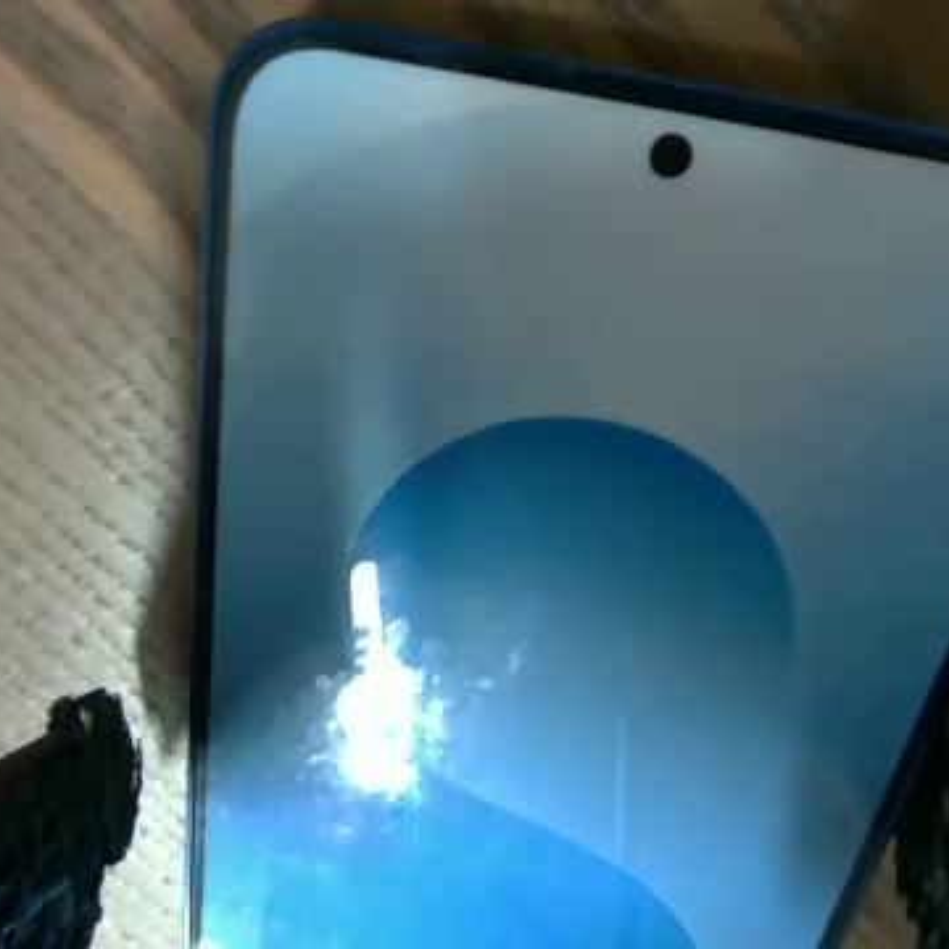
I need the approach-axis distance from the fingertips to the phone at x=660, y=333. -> 0.5 centimetres.
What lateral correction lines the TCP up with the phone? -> 1.4 centimetres to the right.
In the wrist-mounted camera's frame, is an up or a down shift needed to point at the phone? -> Up.
